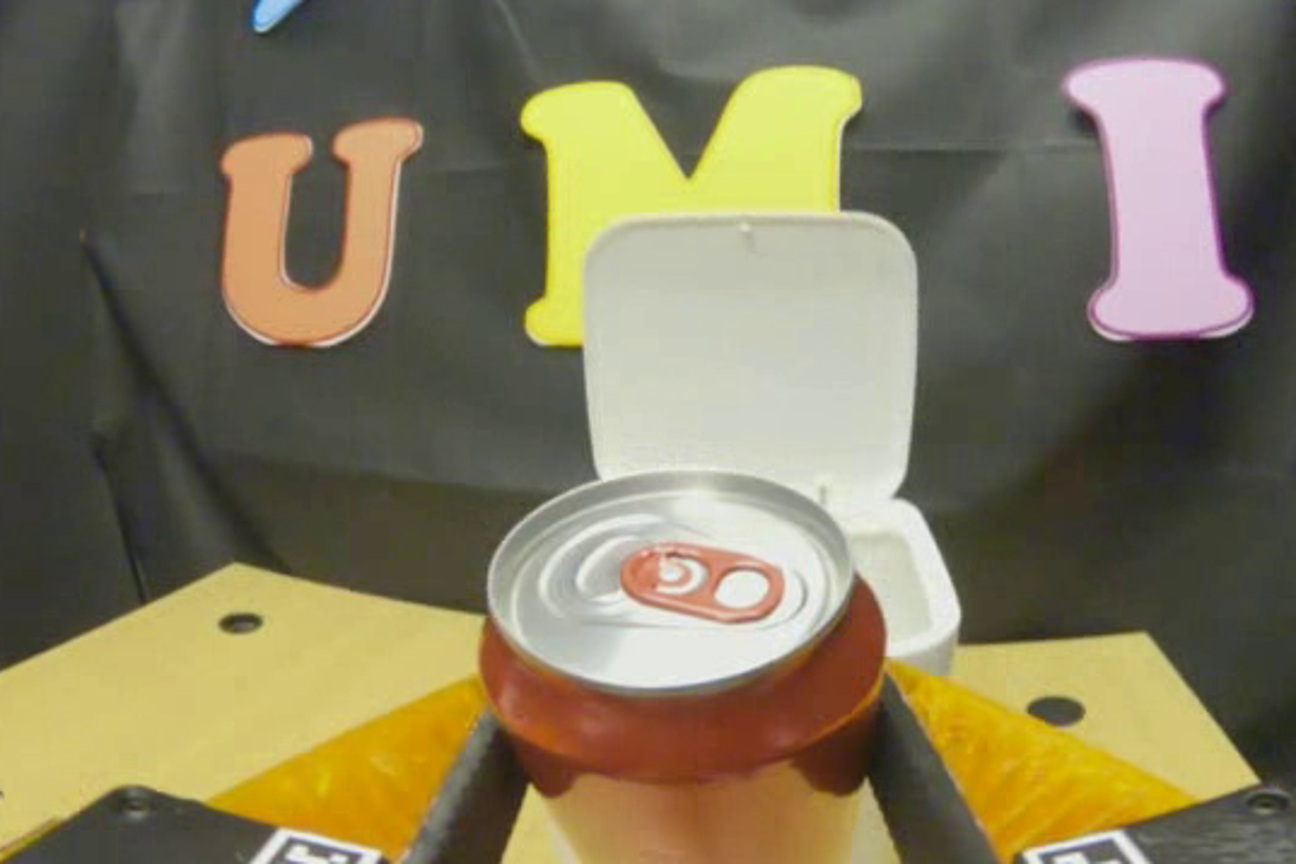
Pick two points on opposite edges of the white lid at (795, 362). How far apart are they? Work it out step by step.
Real span ~ 19.0 cm
Endpoints: (585, 362), (913, 362)
Span in pixels = 913 - 585 = 328 px
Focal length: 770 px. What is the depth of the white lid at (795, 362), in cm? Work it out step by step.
Depth = focal length * real span / span in pixels = 770 * 19.0 / 328 = 44.6 cm
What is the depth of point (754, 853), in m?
0.105
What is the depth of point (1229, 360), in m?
0.611
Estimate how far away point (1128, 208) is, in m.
0.621
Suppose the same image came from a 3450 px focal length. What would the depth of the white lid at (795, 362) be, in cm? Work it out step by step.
Depth = focal length * real span / span in pixels = 3450 * 19.0 / 328 = 199.8 cm
